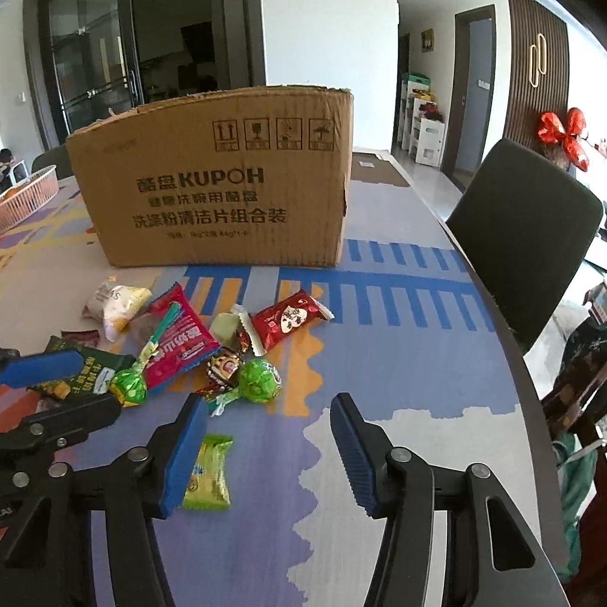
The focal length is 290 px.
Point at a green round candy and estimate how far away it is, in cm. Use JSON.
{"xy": [260, 384], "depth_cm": 15.6}
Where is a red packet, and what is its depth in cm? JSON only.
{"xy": [185, 344], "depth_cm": 18.3}
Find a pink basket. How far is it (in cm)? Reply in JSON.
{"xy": [43, 188], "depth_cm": 48.4}
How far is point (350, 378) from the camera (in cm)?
17.9
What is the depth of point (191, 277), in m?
0.256
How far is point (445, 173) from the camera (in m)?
2.632
